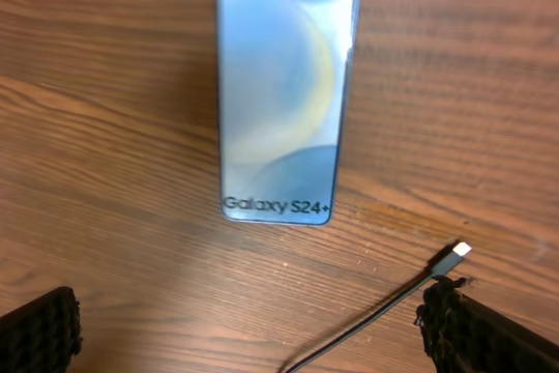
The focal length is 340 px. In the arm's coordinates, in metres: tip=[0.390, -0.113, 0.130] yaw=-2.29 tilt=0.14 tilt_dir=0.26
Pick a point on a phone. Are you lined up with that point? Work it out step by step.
Phone: at (287, 104)
Going straight down, the gripper lands at: (263, 164)
Offset right in the image ≈ 0.013 m
Offset up in the image ≈ 0.038 m
Image right, in the arm's axes = (cos(yaw), sin(yaw)) = (cos(-2.29), sin(-2.29)) = (-0.659, -0.752)
Image up, in the arm's axes = (-sin(yaw), cos(yaw)) = (0.752, -0.659)
Move = offset right × image right + offset up × image up = 0.013 × (-0.659, -0.752) + 0.038 × (0.752, -0.659) = (0.020, -0.035) m
Target = tip + move = (0.390, -0.113) + (0.020, -0.035) = (0.410, -0.148) m
Distance to move = √(0.020² + (-0.035)²) = 0.040 m
Lined up (within 0.02 m)? 0.040 ≥ 0.02, so no
